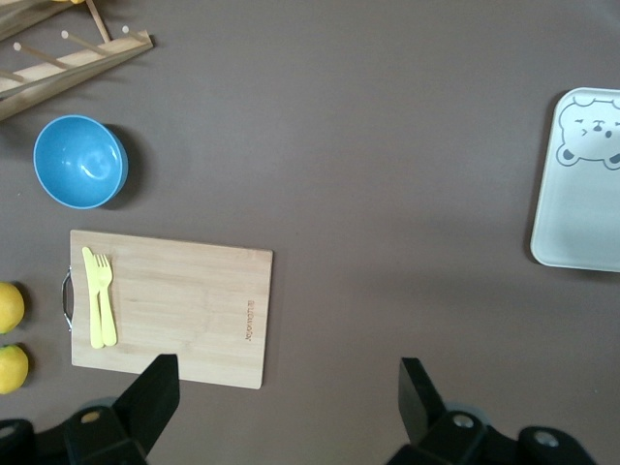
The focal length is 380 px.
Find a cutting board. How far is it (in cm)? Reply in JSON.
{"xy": [190, 300], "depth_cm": 61.2}
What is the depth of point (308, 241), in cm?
60.2
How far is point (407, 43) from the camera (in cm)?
55.1
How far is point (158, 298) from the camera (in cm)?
61.3
